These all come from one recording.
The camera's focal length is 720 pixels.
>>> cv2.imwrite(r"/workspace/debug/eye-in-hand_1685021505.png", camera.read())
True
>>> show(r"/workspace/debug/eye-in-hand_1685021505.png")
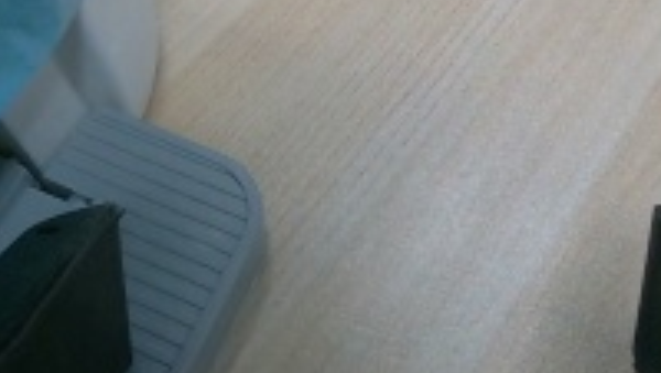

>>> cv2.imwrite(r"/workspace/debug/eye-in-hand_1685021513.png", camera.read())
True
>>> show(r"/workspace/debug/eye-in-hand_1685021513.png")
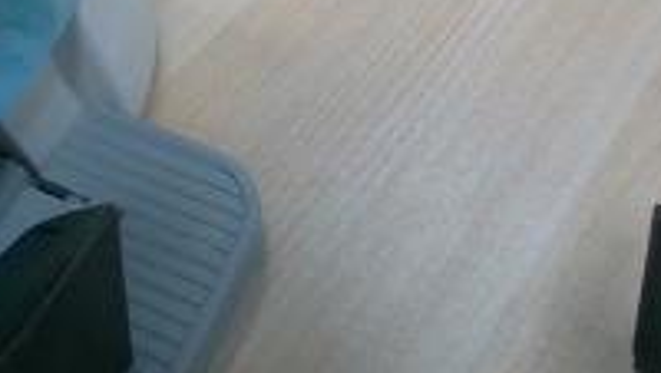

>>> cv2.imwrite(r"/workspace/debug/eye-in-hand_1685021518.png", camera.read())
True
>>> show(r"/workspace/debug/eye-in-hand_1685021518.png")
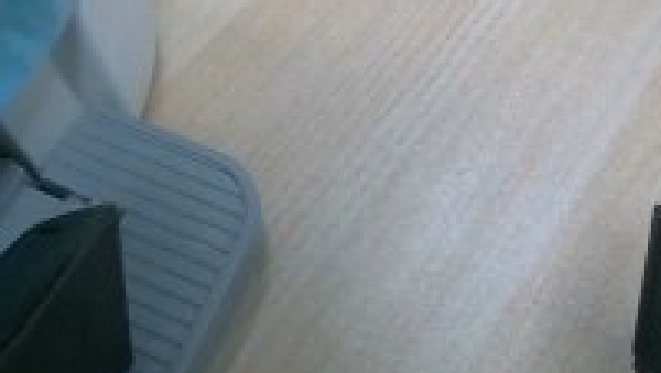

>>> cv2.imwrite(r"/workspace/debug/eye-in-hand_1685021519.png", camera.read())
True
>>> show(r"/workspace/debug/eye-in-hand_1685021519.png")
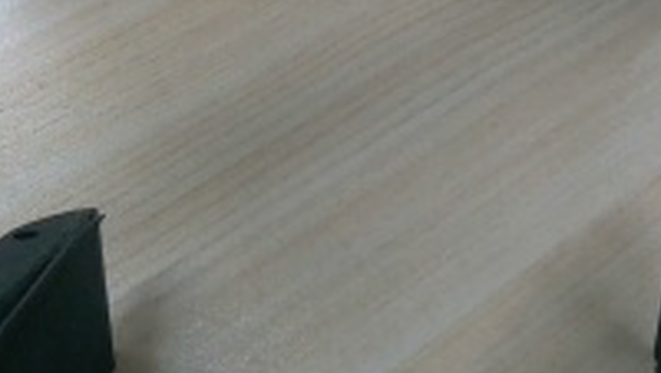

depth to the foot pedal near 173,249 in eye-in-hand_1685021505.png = 11.6 cm
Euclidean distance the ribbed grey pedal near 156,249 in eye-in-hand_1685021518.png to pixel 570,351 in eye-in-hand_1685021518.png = 6.7 cm
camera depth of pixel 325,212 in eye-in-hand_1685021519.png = 11.7 cm
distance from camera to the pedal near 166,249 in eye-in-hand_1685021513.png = 11.6 cm
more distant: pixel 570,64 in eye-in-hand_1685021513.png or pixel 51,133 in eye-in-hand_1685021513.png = pixel 570,64 in eye-in-hand_1685021513.png
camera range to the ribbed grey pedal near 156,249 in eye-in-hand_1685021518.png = 11.7 cm
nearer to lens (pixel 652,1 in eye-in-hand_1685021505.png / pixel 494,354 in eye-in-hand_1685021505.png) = pixel 494,354 in eye-in-hand_1685021505.png
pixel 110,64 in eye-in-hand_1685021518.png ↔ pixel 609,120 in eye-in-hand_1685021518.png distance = 9.0 cm
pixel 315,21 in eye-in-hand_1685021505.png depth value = 15.5 cm
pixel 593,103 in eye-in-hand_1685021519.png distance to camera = 12.9 cm
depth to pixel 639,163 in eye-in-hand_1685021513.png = 12.6 cm
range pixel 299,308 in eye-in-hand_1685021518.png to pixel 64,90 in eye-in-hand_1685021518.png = 5.3 cm
